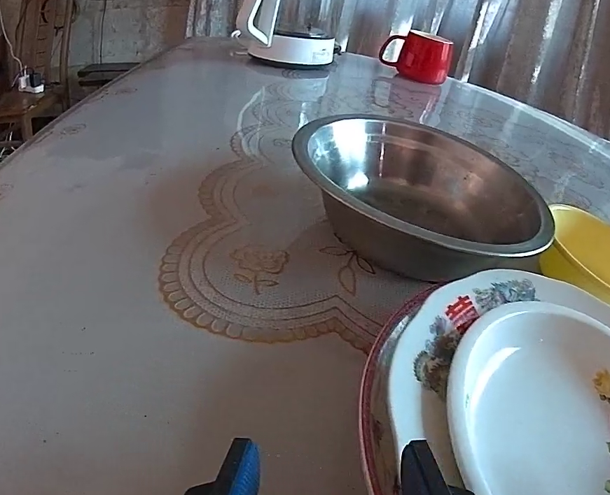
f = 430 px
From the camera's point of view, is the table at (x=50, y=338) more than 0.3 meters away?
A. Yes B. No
B

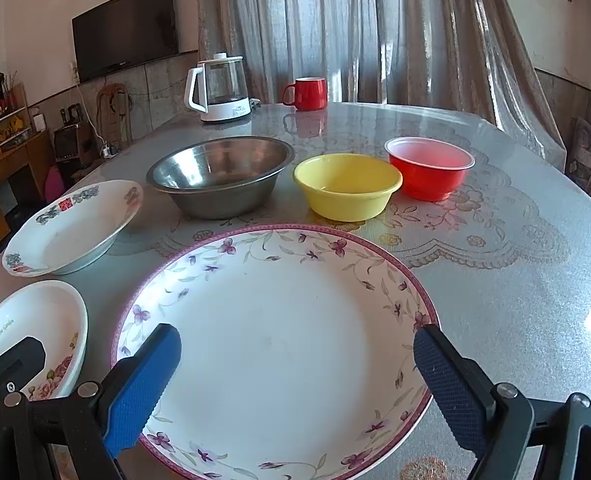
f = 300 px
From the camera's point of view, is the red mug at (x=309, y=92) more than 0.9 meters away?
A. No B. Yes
A

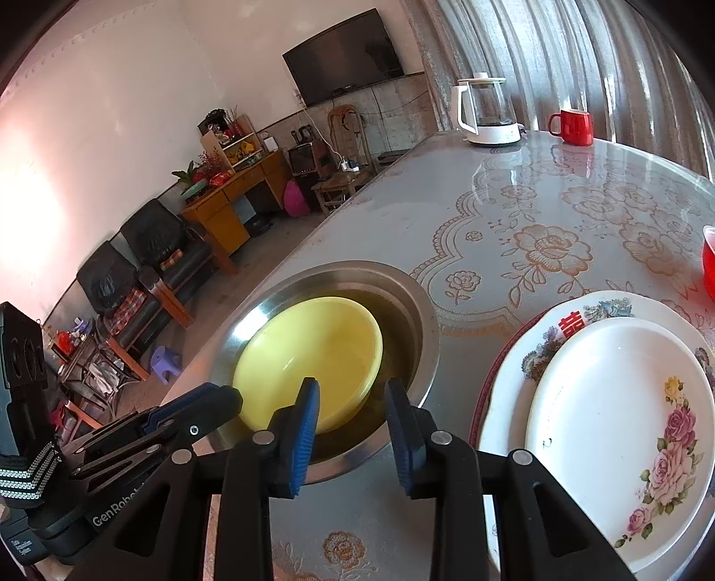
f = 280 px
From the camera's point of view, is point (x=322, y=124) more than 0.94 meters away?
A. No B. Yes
B

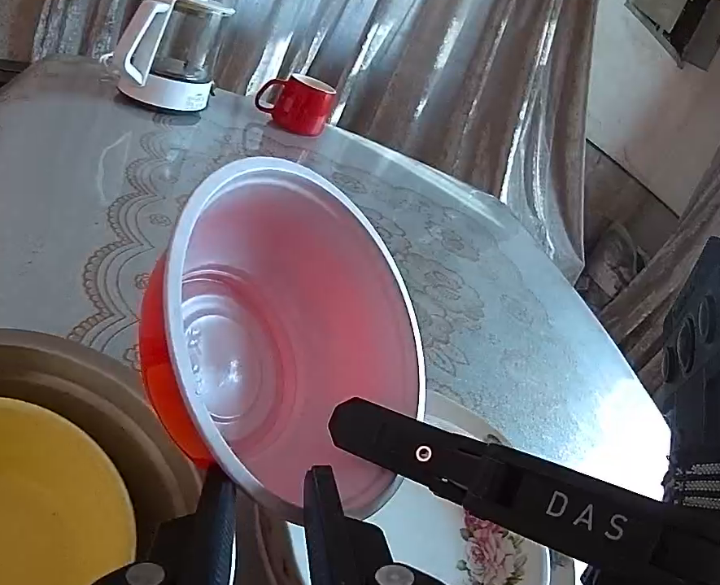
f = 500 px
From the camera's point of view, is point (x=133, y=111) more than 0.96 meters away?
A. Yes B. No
B

